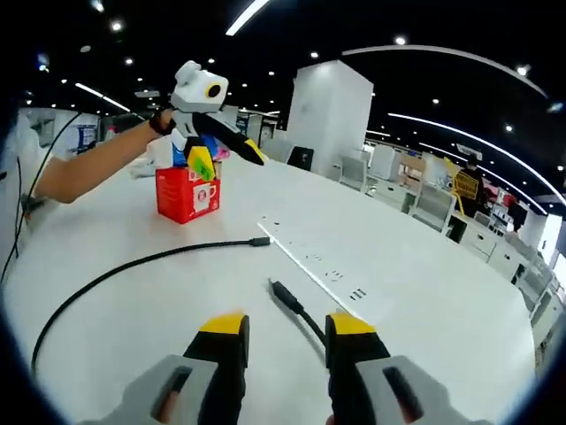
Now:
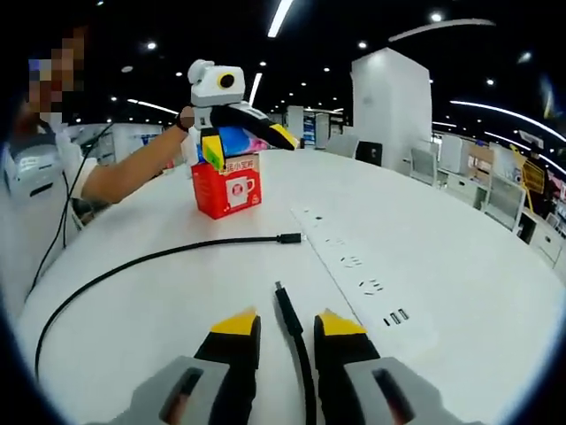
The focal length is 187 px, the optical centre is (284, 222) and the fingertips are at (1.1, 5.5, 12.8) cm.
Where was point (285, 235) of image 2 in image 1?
[256, 239]
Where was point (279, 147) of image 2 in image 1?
[250, 161]
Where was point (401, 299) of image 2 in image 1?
[358, 283]
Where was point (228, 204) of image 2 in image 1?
[193, 210]
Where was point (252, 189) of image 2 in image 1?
[213, 195]
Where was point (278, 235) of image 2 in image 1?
[250, 239]
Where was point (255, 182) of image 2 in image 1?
[216, 189]
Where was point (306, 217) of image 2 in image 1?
[265, 222]
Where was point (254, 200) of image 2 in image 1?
[214, 206]
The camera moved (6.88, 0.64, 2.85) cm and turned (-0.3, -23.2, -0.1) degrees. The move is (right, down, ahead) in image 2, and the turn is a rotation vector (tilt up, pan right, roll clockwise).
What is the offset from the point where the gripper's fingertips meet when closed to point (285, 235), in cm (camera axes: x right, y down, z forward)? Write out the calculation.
In image 1: (256, 239)
Lens distortion: small
Without the rotation = (256, 239) rotated by (0.3, 23.2, 0.1) degrees = (333, 238)
Shift in x = 333 − 285 = 48 px
Pixels from centre = 333 − 284 = 49 px
Depth = (focal length × move right − pixels from centre × move ahead) / shift = (187 × 6.88 − 49 × 2.85) / 48 = (1286.56 − 139.65) / 48 = 1146.91 / 48 = 23.9 cm
Right of the camera = (x − centre x) × depth / focal length = (285 − 284) × 23.9 / 187 = 0.1 cm
Down from the camera = (y − centre y) × depth / focal length = (235 − 222) × 23.9 / 187 = 1.7 cm
Offset = (right, down, depth) − fingertips = (0.1, 1.7, 23.9) − (1.1, 5.5, 12.8) = (-1.0, -3.8, 11.1) cm
Between the fingers? no
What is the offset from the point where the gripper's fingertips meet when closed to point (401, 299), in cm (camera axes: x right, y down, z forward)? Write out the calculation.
In image 1: (358, 283)
Lens distortion: too large to triangulate
Estimated depth ≈ 14.4 cm
Right of the camera ≈ 11.2 cm
Down from the camera ≈ 7.4 cm
Offset = (right, down, depth) − fingertips = (11.2, 7.4, 14.4) − (1.1, 5.5, 12.8) = (10.1, 1.9, 1.6) cm
Between the fingers? no
